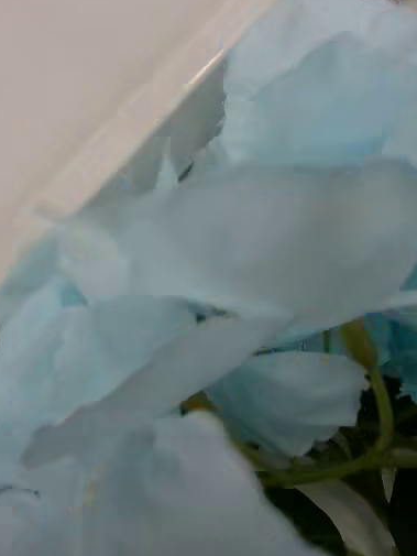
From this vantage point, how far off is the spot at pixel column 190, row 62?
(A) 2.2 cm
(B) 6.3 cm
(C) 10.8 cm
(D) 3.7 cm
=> C
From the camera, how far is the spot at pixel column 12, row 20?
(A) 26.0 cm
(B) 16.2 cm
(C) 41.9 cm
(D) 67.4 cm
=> B
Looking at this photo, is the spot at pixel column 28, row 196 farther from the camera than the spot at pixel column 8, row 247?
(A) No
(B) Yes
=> B
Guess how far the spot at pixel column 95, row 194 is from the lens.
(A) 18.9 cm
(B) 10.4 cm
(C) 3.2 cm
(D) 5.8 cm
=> B
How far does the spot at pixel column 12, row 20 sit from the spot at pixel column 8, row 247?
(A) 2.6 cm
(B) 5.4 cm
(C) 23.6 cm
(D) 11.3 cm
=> D
